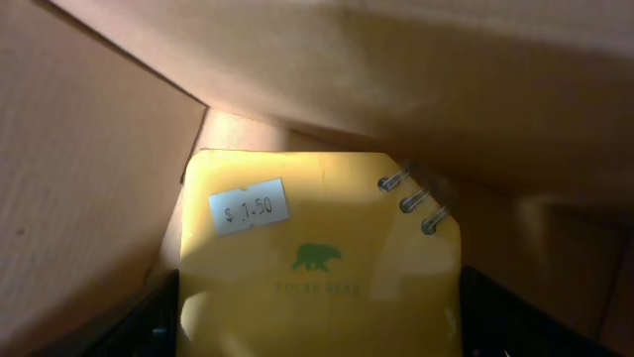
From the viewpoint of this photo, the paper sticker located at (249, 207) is 8.8 centimetres away.
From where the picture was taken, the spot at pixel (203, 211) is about 8.7 centimetres away.
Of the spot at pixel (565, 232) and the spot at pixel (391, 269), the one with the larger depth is the spot at pixel (565, 232).
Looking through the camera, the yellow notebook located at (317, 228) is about 8.7 centimetres away.
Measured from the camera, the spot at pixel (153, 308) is 7.3 centimetres away.
